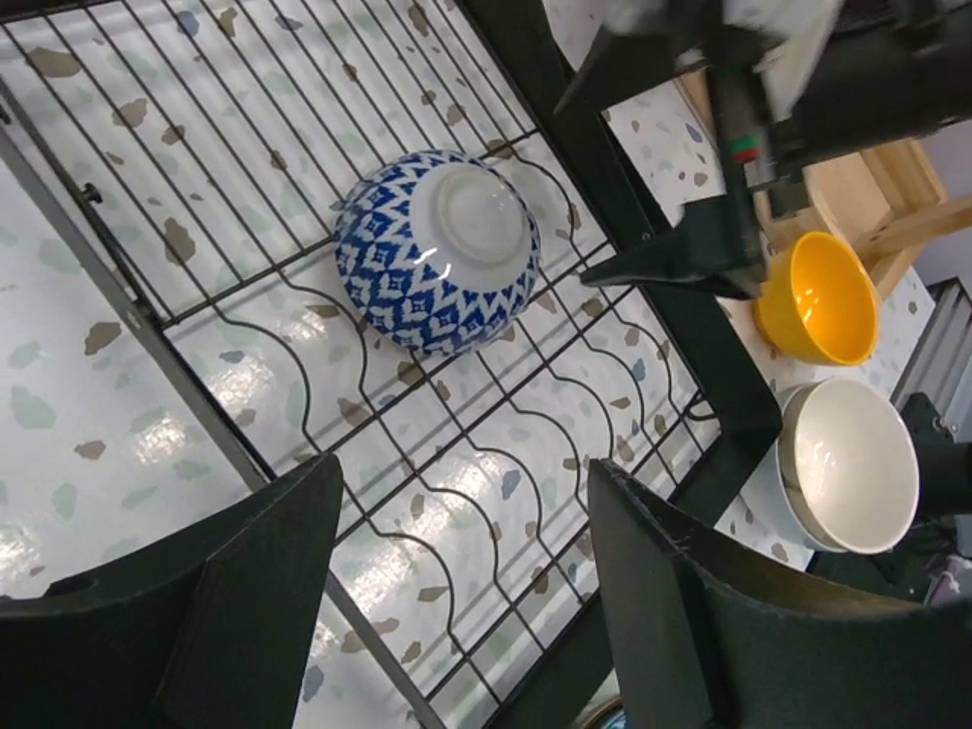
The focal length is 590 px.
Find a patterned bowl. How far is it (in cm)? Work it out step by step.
Pixel: (436, 254)
Opposite edges: (386, 167), (491, 338)
Span in pixels = √((491 − 386)² + (338 − 167)²) = 201 px
True span ≈ 10.1 cm
Depth = focal length × true span / span in pixels = 590 × 10.1 / 201 = 29.6 cm
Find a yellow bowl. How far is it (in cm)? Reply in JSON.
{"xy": [814, 310], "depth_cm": 50.7}
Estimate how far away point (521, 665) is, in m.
0.33
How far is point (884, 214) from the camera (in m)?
0.64
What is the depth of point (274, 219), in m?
0.32
